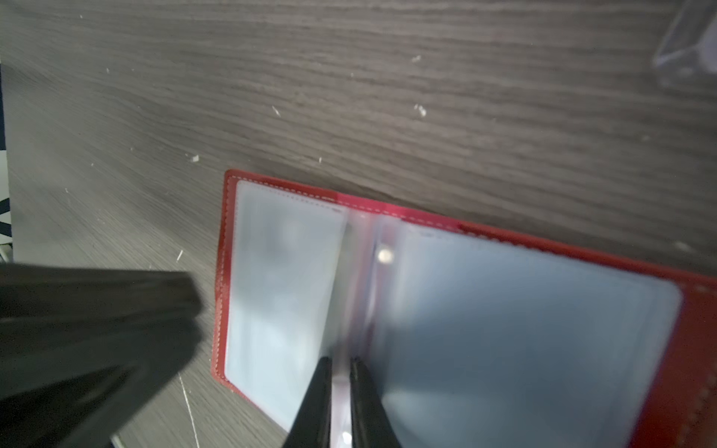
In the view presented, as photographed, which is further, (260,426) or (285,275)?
(260,426)

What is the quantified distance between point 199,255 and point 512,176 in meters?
0.150

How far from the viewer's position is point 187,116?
134mm

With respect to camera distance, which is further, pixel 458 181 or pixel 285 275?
pixel 285 275

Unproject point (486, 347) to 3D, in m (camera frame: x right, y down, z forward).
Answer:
(0.042, 0.033, 0.074)

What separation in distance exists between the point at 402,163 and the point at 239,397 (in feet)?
0.474

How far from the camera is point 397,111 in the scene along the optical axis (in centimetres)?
8.2

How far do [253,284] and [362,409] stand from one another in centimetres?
7.4

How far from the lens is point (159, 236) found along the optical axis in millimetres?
160

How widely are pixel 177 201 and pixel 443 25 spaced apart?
15.2cm

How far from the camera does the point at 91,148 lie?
0.650 ft

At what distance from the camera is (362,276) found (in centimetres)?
9.1

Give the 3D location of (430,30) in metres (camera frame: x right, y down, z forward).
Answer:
(0.026, -0.055, 0.075)

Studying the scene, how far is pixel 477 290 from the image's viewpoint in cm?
7.4

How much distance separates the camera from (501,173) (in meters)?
0.070

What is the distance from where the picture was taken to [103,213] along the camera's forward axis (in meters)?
0.198

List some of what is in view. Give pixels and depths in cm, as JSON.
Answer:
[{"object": "sleeves", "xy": [524, 329], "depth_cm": 6.9}]
